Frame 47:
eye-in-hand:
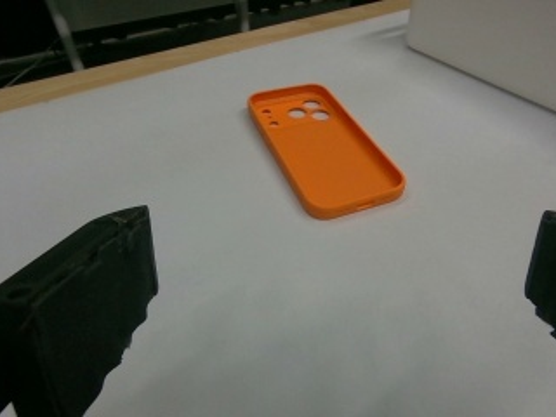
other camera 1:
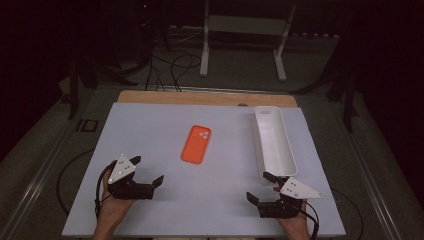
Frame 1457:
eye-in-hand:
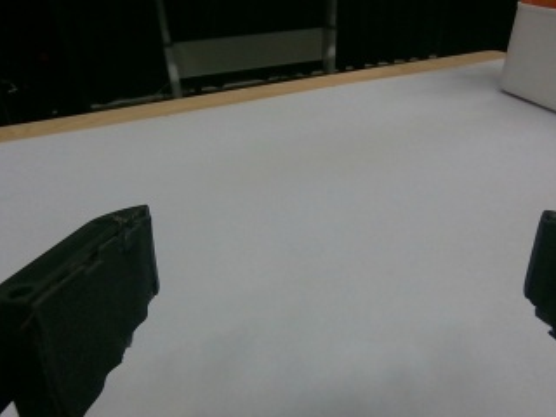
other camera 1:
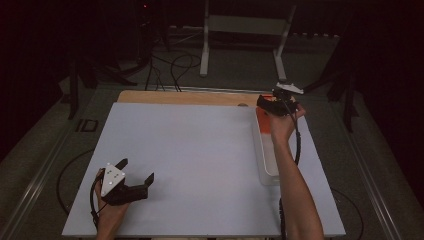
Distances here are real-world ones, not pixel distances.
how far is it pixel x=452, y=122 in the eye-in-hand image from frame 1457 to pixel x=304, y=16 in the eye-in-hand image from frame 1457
Pixel x=452, y=122 in the eye-in-hand image from frame 1457 and pixel x=304, y=16 in the eye-in-hand image from frame 1457 sit about 159.6 centimetres from each other.
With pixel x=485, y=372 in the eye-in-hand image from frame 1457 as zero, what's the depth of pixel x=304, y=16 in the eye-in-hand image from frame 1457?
Pixel x=304, y=16 in the eye-in-hand image from frame 1457 is farther from the camera than pixel x=485, y=372 in the eye-in-hand image from frame 1457 by 158.3 centimetres.
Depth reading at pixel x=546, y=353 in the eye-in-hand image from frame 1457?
Relative to the camera, pixel x=546, y=353 in the eye-in-hand image from frame 1457 sits at a depth of 16.7 centimetres.
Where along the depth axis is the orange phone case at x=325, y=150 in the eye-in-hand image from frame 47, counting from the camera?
The estimated depth of the orange phone case at x=325, y=150 in the eye-in-hand image from frame 47 from the camera is 29.6 centimetres.
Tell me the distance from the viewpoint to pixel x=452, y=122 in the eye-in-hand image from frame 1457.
Pixel x=452, y=122 in the eye-in-hand image from frame 1457 has a depth from the camera of 36.8 centimetres.
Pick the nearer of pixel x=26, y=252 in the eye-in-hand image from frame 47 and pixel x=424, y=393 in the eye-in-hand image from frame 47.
From the camera's viewpoint, the closer of pixel x=26, y=252 in the eye-in-hand image from frame 47 and pixel x=424, y=393 in the eye-in-hand image from frame 47 is pixel x=424, y=393 in the eye-in-hand image from frame 47.
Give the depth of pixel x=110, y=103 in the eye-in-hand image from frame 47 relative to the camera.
The distance between the lens and pixel x=110, y=103 in the eye-in-hand image from frame 47 is 35.5 centimetres.
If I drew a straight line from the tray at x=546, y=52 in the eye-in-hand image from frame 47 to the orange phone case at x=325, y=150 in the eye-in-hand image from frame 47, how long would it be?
From the tray at x=546, y=52 in the eye-in-hand image from frame 47 to the orange phone case at x=325, y=150 in the eye-in-hand image from frame 47 it is 22.2 centimetres.
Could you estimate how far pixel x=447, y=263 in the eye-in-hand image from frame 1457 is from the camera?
Pixel x=447, y=263 in the eye-in-hand image from frame 1457 is at a depth of 21.6 centimetres.
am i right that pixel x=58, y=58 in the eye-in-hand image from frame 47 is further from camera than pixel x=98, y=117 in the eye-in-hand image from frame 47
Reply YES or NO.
YES
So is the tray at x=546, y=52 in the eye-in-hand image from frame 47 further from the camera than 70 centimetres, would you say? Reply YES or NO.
NO
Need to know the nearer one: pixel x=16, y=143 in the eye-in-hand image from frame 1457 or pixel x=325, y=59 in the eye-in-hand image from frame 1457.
Looking at pixel x=16, y=143 in the eye-in-hand image from frame 1457 and pixel x=325, y=59 in the eye-in-hand image from frame 1457, the camera sits closer to pixel x=16, y=143 in the eye-in-hand image from frame 1457.
